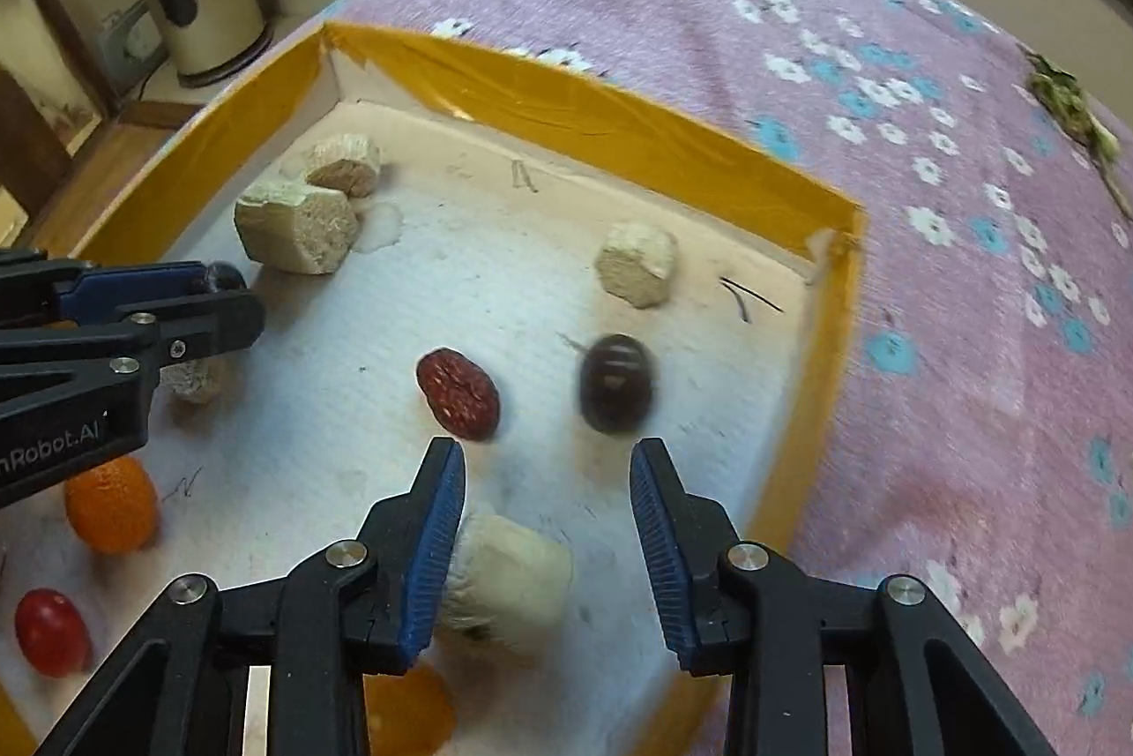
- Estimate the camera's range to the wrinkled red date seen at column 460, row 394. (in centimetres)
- The estimated depth of the wrinkled red date seen at column 460, row 394 from the camera is 14.9cm.
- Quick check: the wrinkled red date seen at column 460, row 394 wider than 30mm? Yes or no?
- no
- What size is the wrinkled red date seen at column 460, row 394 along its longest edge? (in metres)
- In the real world, the longest dimension of the wrinkled red date seen at column 460, row 394 is about 0.029m.
